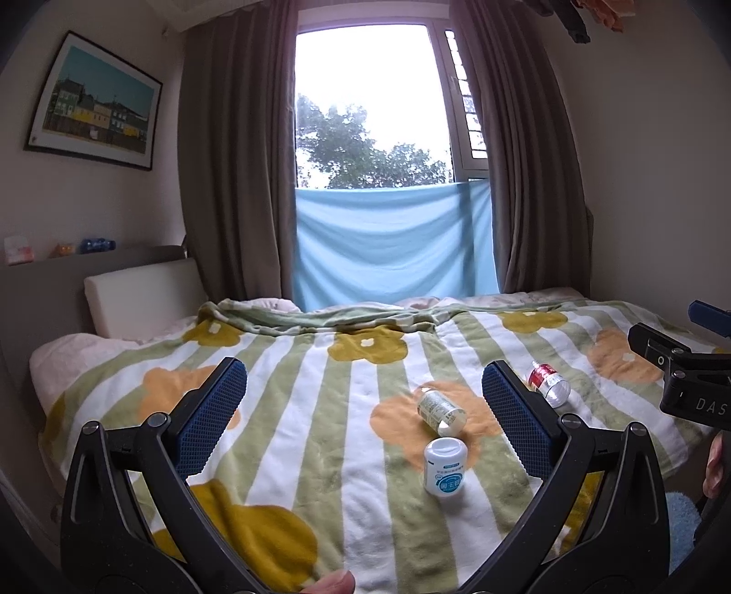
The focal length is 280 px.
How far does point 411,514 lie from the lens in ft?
0.905

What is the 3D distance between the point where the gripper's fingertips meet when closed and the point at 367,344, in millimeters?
741

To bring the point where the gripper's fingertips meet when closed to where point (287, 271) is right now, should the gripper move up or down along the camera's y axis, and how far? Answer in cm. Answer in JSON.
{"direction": "up", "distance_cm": 7.9}

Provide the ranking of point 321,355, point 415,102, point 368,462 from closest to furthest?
1. point 368,462
2. point 321,355
3. point 415,102

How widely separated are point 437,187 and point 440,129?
0.354m

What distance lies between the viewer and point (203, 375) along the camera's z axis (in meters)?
0.587

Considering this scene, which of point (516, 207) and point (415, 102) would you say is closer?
point (516, 207)

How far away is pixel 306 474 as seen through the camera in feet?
1.172

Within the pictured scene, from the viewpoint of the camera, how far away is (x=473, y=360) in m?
0.691

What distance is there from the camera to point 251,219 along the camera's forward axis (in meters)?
1.170

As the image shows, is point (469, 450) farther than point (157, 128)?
No

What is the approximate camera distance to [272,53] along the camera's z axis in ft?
3.409

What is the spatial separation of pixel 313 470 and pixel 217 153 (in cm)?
137.7

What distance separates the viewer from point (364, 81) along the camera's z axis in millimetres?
1301

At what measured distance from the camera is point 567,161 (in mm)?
1134

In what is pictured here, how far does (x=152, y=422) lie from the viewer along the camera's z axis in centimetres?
6.1

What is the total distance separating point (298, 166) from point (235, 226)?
0.468 metres

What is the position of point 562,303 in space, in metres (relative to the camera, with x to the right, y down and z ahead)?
(0.827, 0.098, 0.973)

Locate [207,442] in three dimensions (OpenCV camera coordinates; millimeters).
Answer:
(-54, 55, 73)

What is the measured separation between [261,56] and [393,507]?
67.87 inches

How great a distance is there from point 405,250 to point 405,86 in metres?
0.949

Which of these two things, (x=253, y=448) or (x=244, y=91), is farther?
(x=244, y=91)

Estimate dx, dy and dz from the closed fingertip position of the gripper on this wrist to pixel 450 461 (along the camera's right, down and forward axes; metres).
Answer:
(0.110, 0.201, 0.169)

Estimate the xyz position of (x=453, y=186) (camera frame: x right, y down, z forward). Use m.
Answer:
(0.461, -0.494, 1.380)

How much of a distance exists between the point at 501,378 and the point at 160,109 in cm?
167.7

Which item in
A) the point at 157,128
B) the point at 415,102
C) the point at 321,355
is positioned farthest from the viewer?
the point at 415,102

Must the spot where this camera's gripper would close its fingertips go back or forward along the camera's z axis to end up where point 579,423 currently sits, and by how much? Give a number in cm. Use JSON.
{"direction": "back", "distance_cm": 7.1}
